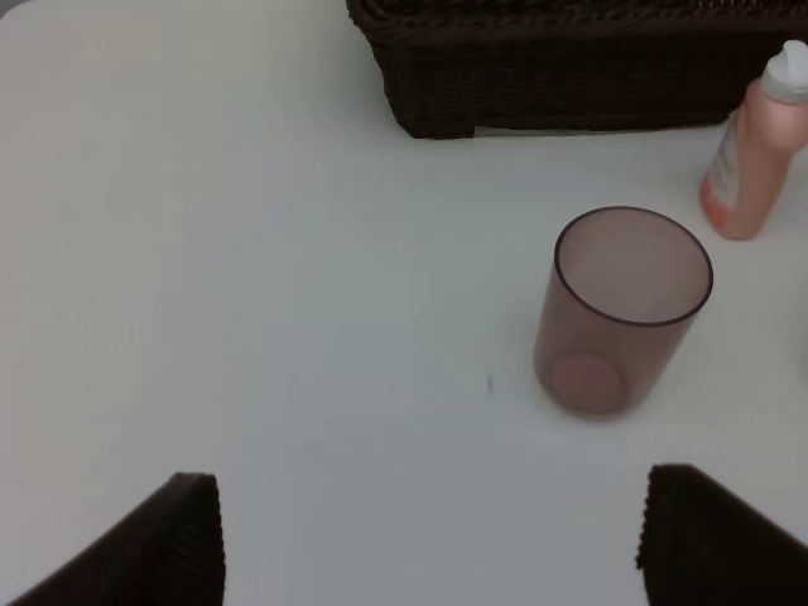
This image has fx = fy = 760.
distance left right from fingers to the dark basket near (467, 63), in inches?

1.3 in right

Distance from the end of the fingers to the mauve cup, please. (Unit: inches)

around 10.9 in

How far does the TCP still need to travel forward to reach the level of the dark basket near (467, 63), in inches?

around 15.2 in

Distance from the jaw tips to the bottle along the approach axis, in inches?

around 12.6 in

